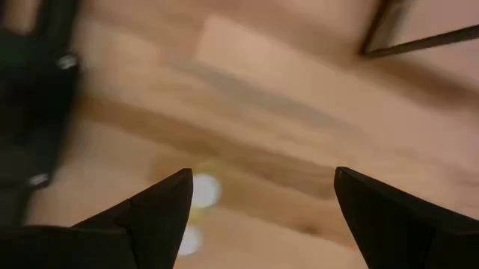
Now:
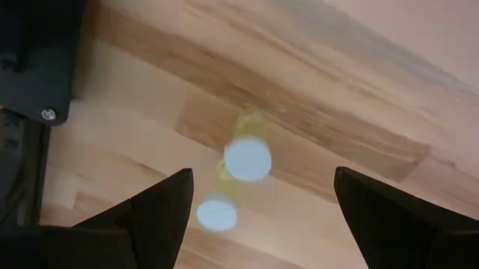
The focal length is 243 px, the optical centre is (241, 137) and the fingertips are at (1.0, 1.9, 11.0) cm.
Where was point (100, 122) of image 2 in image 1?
[82, 181]
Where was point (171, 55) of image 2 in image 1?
[141, 124]
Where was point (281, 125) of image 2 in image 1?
[230, 167]
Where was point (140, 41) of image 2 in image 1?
[117, 117]
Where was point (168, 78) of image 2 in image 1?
[140, 141]
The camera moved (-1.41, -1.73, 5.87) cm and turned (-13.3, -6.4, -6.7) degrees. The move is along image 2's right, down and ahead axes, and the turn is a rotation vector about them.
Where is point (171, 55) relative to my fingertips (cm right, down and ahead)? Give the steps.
Match in image 1: (141, 124)
Lens distortion: small
Without the rotation = (141, 124) rotated by (13.3, 6.4, 6.7) degrees = (173, 57)
Shift in x = 173 - 171 = 2 px, too small to triangulate
Depth by eye: about 17.8 cm
Right of the camera = (x - centre x) * depth / focal length = (171 - 241) * 17.8 / 243 = -5.1 cm
Down from the camera = (y - centre y) * depth / focal length = (55 - 137) * 17.8 / 243 = -6.0 cm
Offset = (right, down, depth) - fingertips = (-5.1, -6.0, 17.8) - (1.0, 1.9, 11.0) = (-6.1, -7.9, 6.8) cm
Would closing now pinch that exact spot? no
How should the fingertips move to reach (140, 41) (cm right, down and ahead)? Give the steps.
Match in image 1: (117, 117)
Lens distortion: small, but the parallax is too slight for a reliable depth
Depth by eye: about 17.5 cm
Right of the camera: about -7.4 cm
Down from the camera: about -7.0 cm
Offset = (right, down, depth) - fingertips = (-7.4, -7.0, 17.5) - (1.0, 1.9, 11.0) = (-8.4, -8.9, 6.5) cm
Would closing now pinch that exact spot? no
